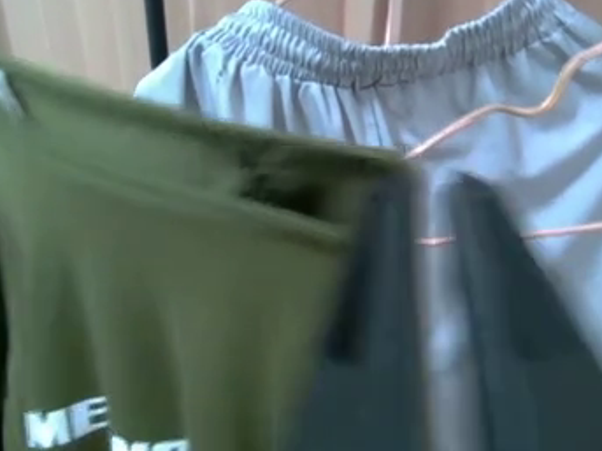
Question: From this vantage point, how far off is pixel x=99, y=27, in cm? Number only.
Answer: 96.2

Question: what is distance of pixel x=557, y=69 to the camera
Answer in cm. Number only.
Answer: 39.8

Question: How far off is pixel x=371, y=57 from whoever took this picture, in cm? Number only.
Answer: 36.5

